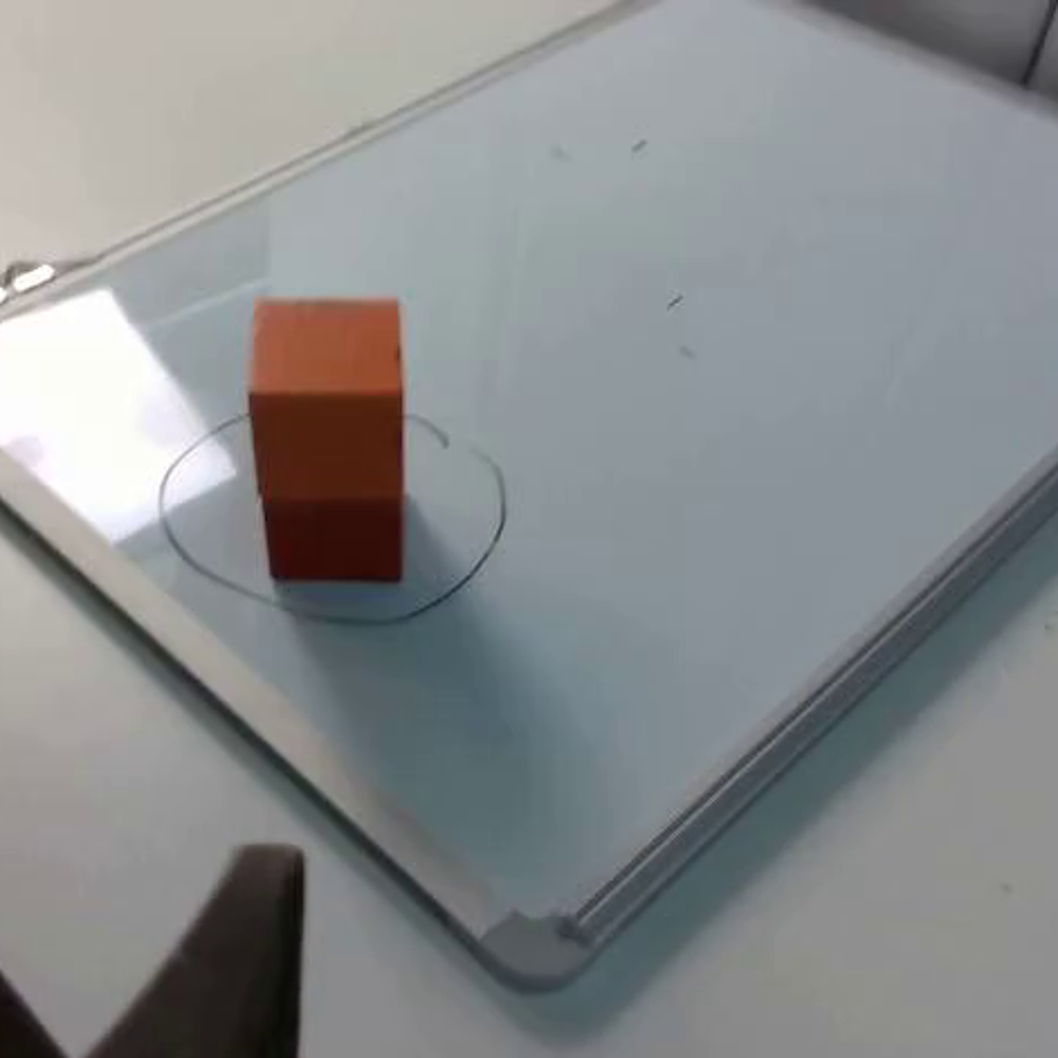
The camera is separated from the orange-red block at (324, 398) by 43.7 cm.
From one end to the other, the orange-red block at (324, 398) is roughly 10.3 cm.
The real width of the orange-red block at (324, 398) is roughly 4.8 cm.
